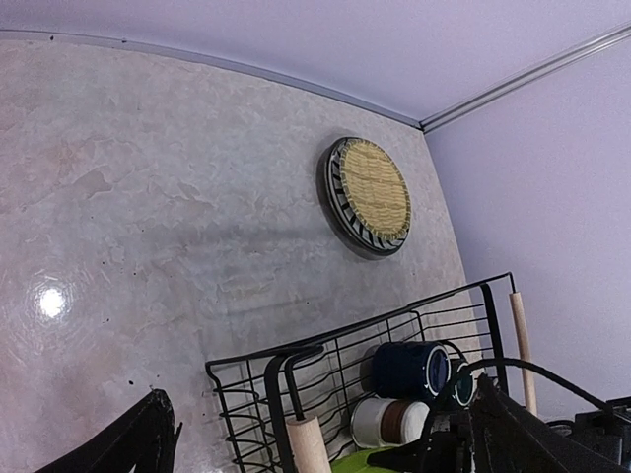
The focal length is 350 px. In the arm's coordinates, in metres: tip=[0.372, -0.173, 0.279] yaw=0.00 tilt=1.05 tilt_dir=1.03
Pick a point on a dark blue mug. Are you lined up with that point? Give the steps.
Dark blue mug: pixel (410, 370)
Going straight down, the gripper lands at: (130, 375)
Error right in the image ~ 0.319 m
Error up in the image ~ 0.008 m
Image right, in the arm's axes = (cos(yaw), sin(yaw)) = (cos(0.00), sin(0.00)) = (1.000, 0.000)
Image up, in the arm's axes = (-sin(yaw), cos(yaw)) = (0.000, 1.000)
Move = error right * image right + error up * image up = 0.319 * (1.000, 0.000) + 0.008 * (0.000, 1.000) = (0.319, 0.008) m
Goal = tip + move = (0.372, -0.173) + (0.319, 0.008) = (0.691, -0.165) m
Length of the move = sqrt(0.319**2 + 0.008**2) = 0.319 m
Lined up (within 0.02 m)? 0.319 >= 0.02, so no
